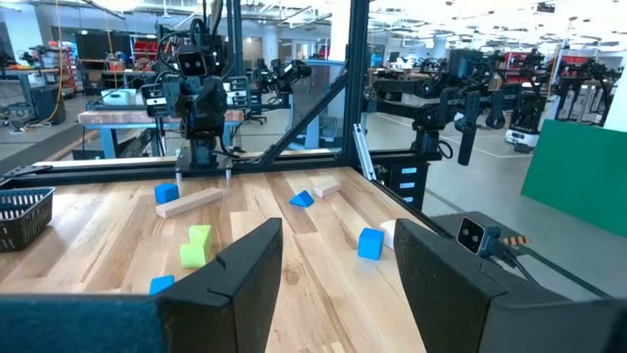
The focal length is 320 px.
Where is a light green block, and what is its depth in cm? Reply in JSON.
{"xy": [192, 251], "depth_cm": 40.5}
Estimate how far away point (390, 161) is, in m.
0.859
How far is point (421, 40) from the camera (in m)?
3.646
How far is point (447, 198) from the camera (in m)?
2.846
